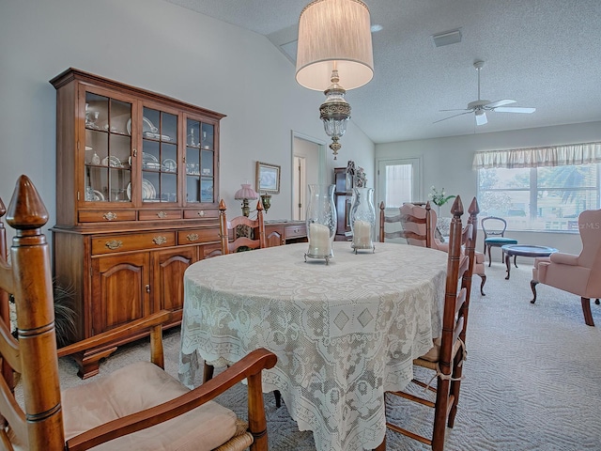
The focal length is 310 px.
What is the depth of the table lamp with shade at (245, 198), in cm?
337.9
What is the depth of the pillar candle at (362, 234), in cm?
165.0
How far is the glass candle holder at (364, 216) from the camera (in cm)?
163.0
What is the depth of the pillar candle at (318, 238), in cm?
137.4
